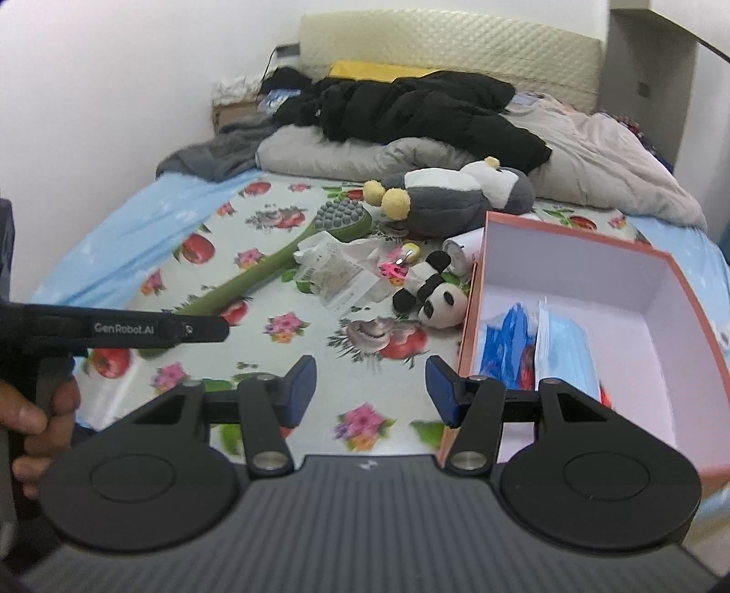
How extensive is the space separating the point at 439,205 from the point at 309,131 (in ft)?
1.89

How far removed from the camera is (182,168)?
899 millimetres

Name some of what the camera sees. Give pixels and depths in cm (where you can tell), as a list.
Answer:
- black jacket (410, 109): 73.5 cm
- small panda plush (431, 292): 42.3 cm
- crumpled clear packet (342, 273)
- long green massage brush (273, 264): 51.3 cm
- small white can (461, 251): 48.2 cm

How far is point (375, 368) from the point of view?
0.39 metres

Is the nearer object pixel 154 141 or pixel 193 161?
pixel 193 161

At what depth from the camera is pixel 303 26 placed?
1.63 metres

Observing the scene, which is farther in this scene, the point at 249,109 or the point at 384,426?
the point at 249,109

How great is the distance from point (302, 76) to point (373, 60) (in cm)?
43.2

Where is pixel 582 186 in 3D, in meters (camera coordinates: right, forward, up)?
(0.500, 0.664, 0.226)

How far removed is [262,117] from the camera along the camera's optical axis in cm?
111.8

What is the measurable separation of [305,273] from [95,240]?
62.3cm

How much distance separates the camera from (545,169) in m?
0.67

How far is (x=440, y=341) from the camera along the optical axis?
1.359 ft

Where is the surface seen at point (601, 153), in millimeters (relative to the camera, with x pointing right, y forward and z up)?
(716, 820, 400)

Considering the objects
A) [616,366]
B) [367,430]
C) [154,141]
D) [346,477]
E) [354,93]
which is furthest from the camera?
[154,141]

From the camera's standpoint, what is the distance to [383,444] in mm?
309

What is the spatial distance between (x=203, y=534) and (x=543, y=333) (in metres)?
0.40

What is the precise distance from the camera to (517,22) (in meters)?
1.35
